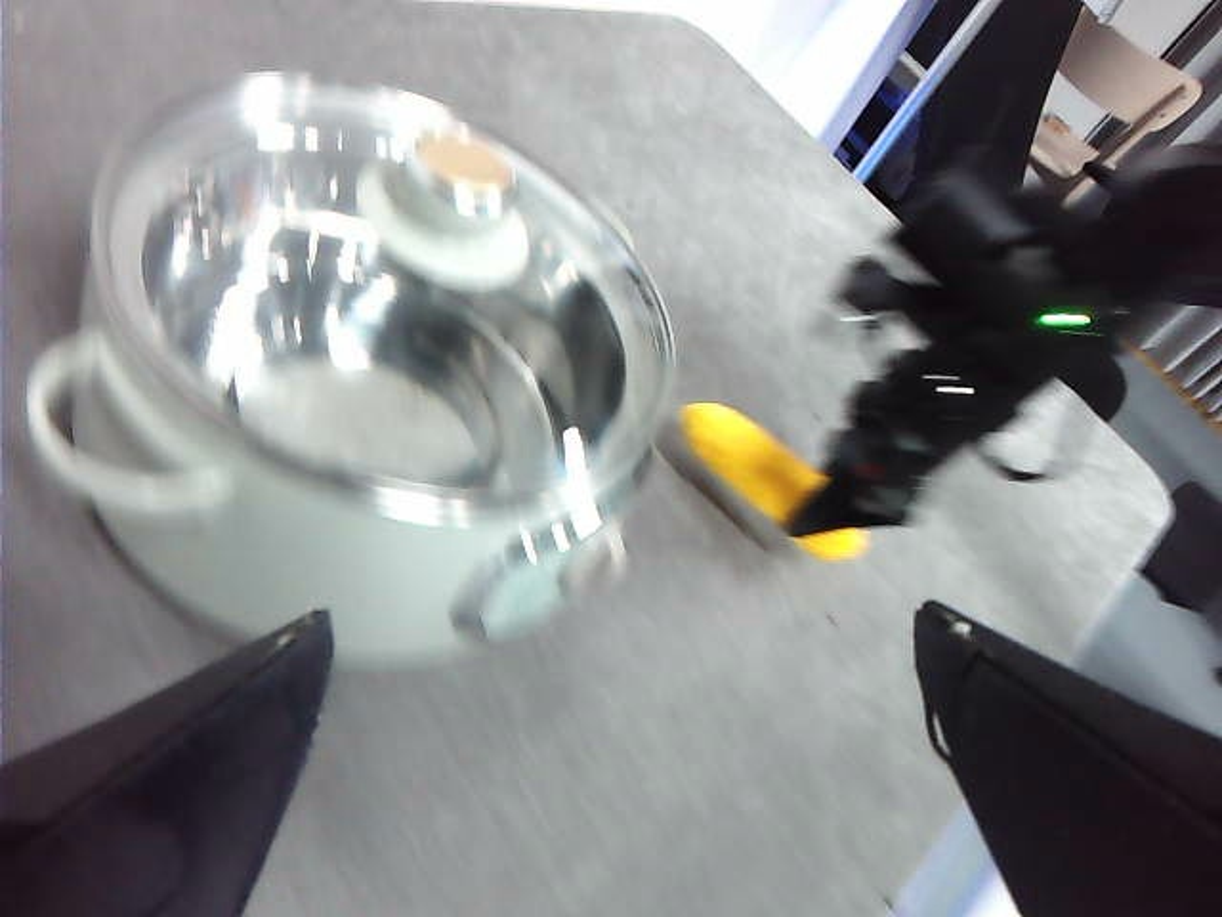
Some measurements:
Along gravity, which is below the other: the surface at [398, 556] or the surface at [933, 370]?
the surface at [398, 556]

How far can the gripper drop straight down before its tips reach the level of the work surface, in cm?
28.2 cm

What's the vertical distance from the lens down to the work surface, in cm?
39.0 cm

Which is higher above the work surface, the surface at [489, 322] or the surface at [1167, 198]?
the surface at [1167, 198]

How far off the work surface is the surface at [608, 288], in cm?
13.0 cm

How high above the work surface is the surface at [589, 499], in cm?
13.1 cm

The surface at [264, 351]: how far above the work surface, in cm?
4.3 cm

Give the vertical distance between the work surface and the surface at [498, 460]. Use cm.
2.7 cm

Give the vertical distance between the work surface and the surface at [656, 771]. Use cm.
0.0 cm

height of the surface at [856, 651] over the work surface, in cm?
0.0 cm

